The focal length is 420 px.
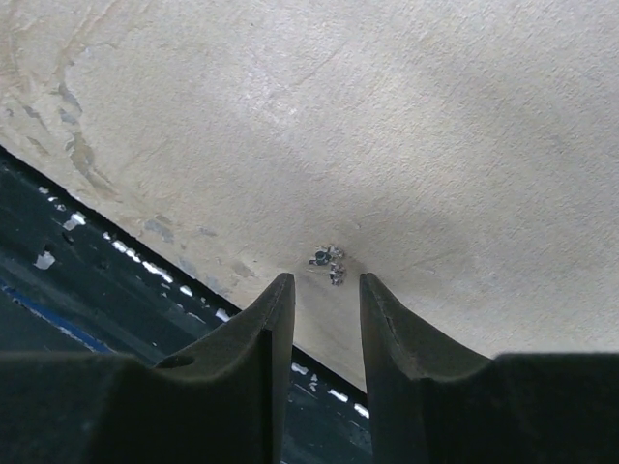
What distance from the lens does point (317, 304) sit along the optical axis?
16.3 cm

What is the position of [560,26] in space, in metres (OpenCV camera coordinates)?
(0.064, -0.052, 0.104)

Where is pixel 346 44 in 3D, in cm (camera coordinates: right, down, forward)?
(1.1, -5.3, 12.0)

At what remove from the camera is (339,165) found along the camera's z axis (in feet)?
0.447

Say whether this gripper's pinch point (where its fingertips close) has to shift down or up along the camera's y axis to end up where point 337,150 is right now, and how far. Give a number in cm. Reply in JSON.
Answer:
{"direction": "up", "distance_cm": 4.4}

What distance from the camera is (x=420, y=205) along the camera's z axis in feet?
0.441

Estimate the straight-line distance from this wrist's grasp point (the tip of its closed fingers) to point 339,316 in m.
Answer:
0.021

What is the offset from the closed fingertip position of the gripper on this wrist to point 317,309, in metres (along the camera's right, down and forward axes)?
(-0.003, 0.013, 0.015)

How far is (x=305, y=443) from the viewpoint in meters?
0.195

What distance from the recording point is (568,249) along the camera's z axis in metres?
0.127

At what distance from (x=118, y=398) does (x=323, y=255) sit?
11.8 centimetres

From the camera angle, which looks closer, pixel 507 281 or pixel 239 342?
pixel 239 342

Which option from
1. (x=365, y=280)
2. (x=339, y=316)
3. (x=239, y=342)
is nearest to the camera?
(x=239, y=342)

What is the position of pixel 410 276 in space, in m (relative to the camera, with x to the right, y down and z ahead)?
(0.036, 0.016, 0.147)

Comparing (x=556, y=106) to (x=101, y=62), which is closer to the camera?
(x=556, y=106)

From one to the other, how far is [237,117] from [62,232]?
0.096 m

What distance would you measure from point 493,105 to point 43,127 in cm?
15.8

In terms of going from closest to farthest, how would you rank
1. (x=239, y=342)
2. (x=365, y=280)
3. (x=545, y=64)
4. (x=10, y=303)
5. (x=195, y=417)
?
(x=195, y=417) < (x=239, y=342) < (x=545, y=64) < (x=365, y=280) < (x=10, y=303)

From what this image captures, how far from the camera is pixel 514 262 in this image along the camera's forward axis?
0.440ft

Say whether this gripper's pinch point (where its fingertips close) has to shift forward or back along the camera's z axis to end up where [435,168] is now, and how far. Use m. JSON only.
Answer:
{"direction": "back", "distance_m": 0.021}

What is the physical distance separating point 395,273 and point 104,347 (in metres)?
0.143

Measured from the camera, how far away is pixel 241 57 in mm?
130

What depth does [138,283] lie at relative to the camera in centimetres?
17.9

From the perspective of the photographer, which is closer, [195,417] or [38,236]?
[195,417]

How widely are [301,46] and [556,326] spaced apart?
4.90 inches

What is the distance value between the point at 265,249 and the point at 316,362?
0.056 metres

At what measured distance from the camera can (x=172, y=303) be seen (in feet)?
0.587
